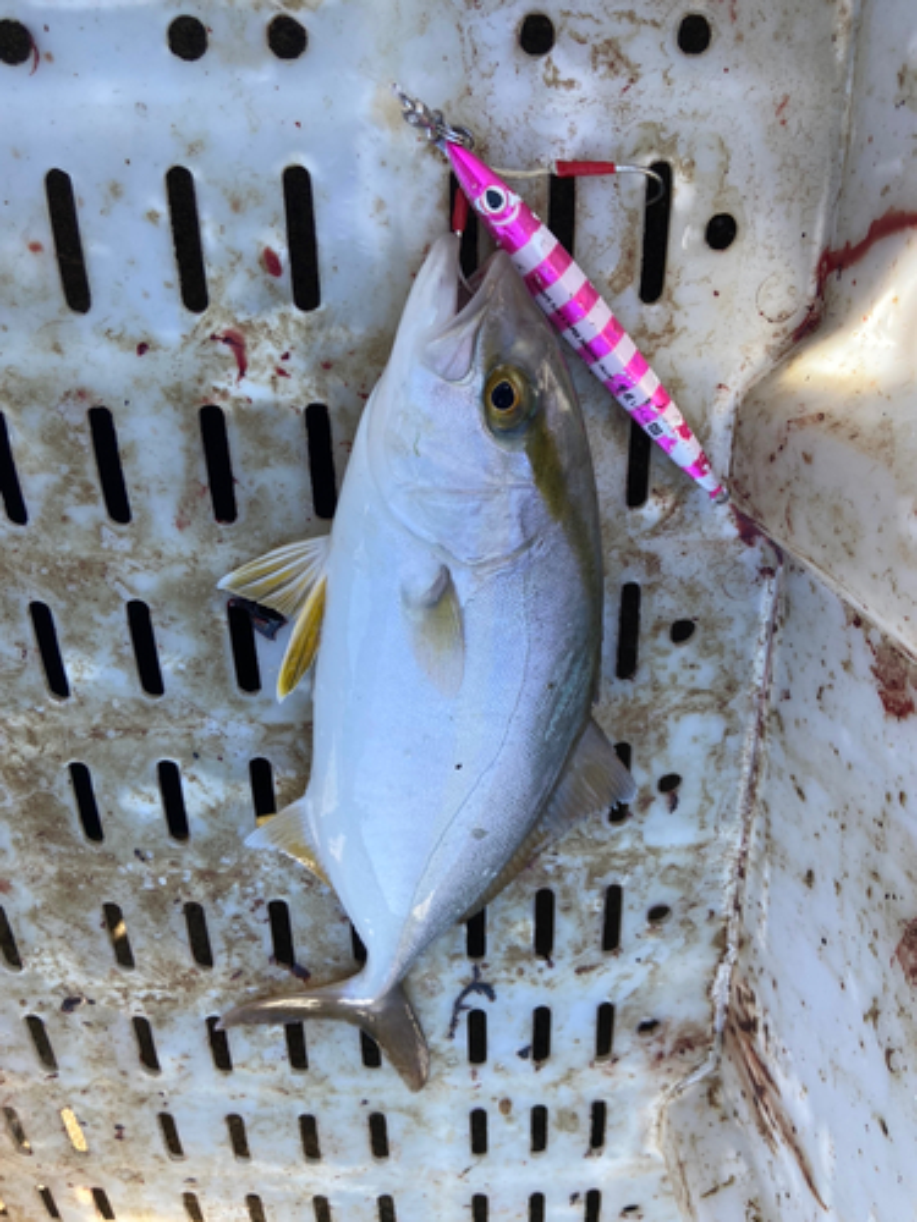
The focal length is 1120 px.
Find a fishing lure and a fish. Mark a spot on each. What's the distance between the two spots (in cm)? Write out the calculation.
Fishing lure: pixel (570, 296), depth ≈ 40.4 cm
Fish: pixel (441, 646), depth ≈ 40.5 cm
Offset in the image plane ≈ 13.4 cm
Depth offset = 40.5 - 40.4 = 0.1 cm
Distance = √(offset in the image plane² + depth offset²) = √(13.4² + 0.1²) = 13.4 cm
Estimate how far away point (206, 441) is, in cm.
45.0
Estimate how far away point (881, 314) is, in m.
0.391
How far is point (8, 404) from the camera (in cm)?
44.2
